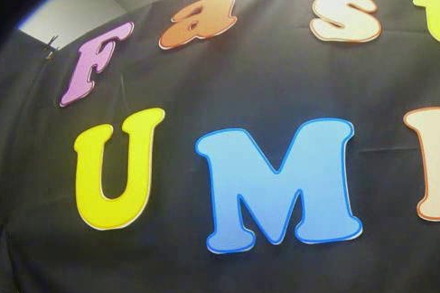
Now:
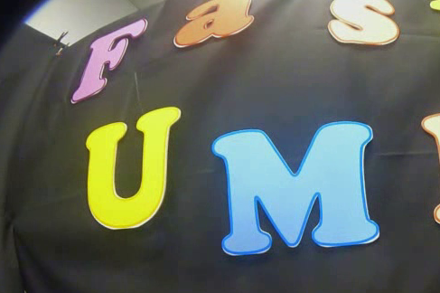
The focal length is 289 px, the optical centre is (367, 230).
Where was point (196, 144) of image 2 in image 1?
[180, 144]
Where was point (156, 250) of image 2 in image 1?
[143, 250]
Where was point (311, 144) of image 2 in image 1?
[292, 141]
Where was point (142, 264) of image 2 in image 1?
[130, 264]
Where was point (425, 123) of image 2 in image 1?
[408, 119]
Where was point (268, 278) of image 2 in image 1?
[253, 275]
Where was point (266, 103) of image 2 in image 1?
[249, 102]
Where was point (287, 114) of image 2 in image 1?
[269, 112]
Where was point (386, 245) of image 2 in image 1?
[369, 241]
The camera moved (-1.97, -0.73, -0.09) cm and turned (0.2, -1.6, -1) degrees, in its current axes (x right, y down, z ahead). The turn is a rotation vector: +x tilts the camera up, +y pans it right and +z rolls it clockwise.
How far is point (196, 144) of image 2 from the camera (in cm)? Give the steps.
Match in image 1: (180, 144)
Lens distortion: too large to triangulate
Estimated depth ≈ 52.3 cm
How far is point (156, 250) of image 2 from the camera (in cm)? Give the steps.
Match in image 1: (143, 250)
Lens distortion: too large to triangulate
Estimated depth ≈ 52.6 cm
